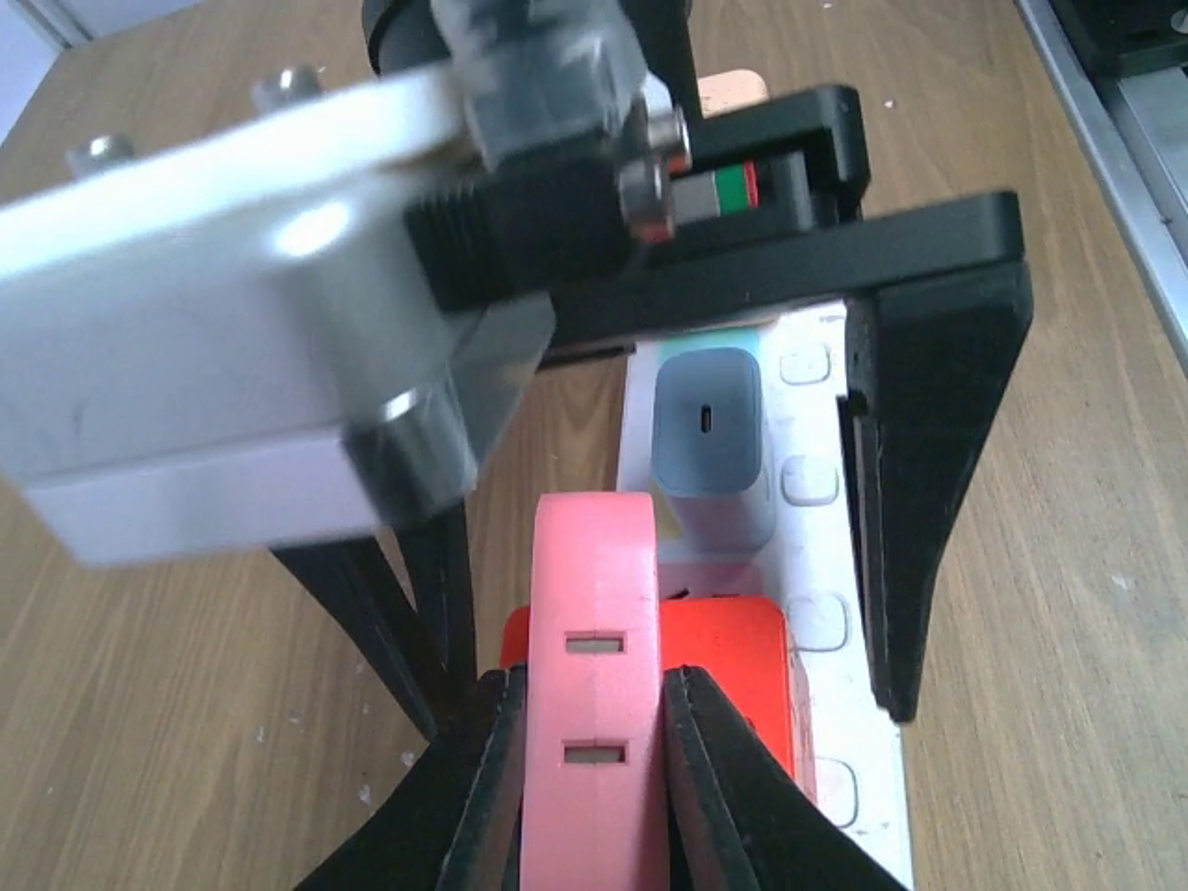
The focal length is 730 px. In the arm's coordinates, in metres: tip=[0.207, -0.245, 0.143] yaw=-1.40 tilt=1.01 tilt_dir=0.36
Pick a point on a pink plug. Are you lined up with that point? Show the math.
Pink plug: pixel (591, 594)
Going straight down, the gripper lands at: (597, 714)
Offset right in the image: about 0.003 m
Offset up in the image: about 0.013 m
Image right, in the arm's axes = (cos(yaw), sin(yaw)) = (cos(-1.40), sin(-1.40)) = (0.170, -0.985)
Image up, in the arm's axes = (-sin(yaw), cos(yaw)) = (0.985, 0.170)
Move = offset right * image right + offset up * image up = 0.003 * (0.170, -0.985) + 0.013 * (0.985, 0.170) = (0.013, -0.001) m
New position = tip + move = (0.207, -0.245) + (0.013, -0.001) = (0.220, -0.246) m
Distance to move = sqrt(0.013^2 + (-0.001)^2) = 0.013 m
Lined up (within 0.02 m)? 0.013 < 0.02, so yes
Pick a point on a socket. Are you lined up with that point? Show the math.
Socket: pixel (819, 559)
Going straight down, the gripper lands at: (597, 714)
Offset right in the image: about 0.034 m
Offset up in the image: about 0.058 m
Image right, in the arm's axes = (cos(yaw), sin(yaw)) = (cos(-1.40), sin(-1.40)) = (0.170, -0.985)
Image up, in the arm's axes = (-sin(yaw), cos(yaw)) = (0.985, 0.170)
Move = offset right * image right + offset up * image up = 0.034 * (0.170, -0.985) + 0.058 * (0.985, 0.170) = (0.063, -0.024) m
New position = tip + move = (0.207, -0.245) + (0.063, -0.024) = (0.270, -0.269) m
Distance to move = sqrt(0.063^2 + (-0.024)^2) = 0.067 m
Lined up (within 0.02 m)? 0.067 >= 0.02, so no
